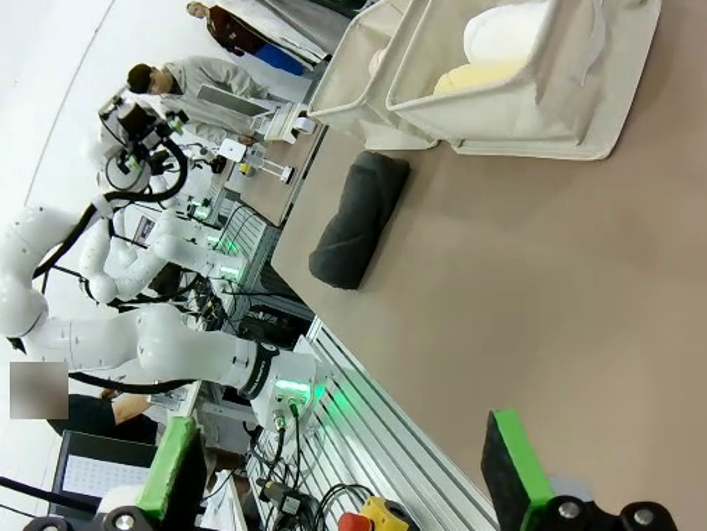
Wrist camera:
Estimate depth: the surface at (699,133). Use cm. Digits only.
34
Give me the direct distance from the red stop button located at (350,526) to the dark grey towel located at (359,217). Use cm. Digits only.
44
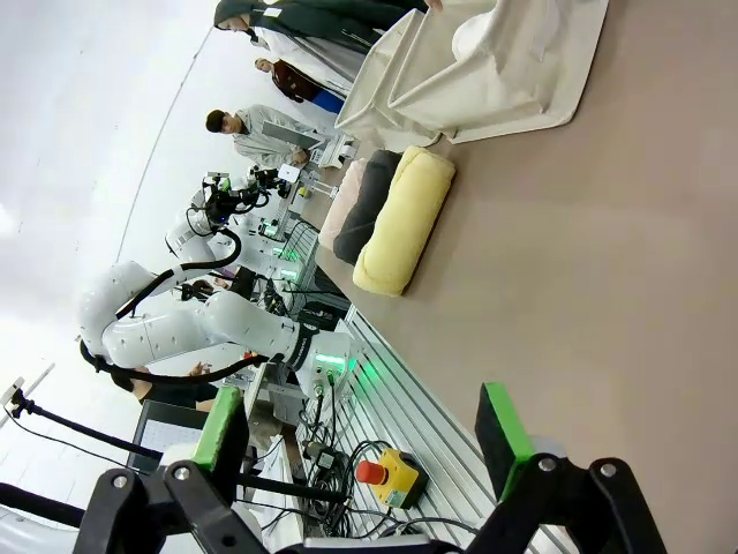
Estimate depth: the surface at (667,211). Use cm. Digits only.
25
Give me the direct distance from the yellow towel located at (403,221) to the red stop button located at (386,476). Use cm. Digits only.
40
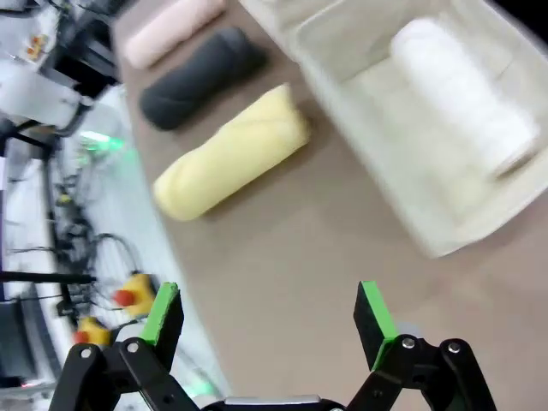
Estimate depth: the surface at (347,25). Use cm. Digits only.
31
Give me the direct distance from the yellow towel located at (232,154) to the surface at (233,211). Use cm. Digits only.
9
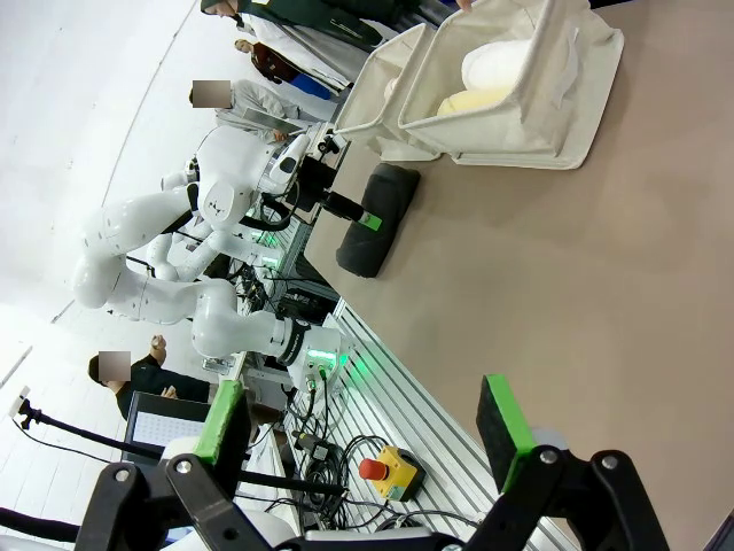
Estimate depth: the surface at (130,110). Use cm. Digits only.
422
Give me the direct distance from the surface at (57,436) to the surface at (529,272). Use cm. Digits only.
328
